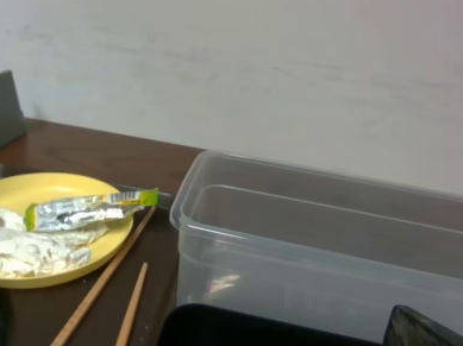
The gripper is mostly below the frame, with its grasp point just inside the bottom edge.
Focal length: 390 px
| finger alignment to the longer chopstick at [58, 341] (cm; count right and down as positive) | [-9.6, +14.2] |
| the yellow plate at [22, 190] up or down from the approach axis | down |
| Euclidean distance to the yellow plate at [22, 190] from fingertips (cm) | 39.1 |
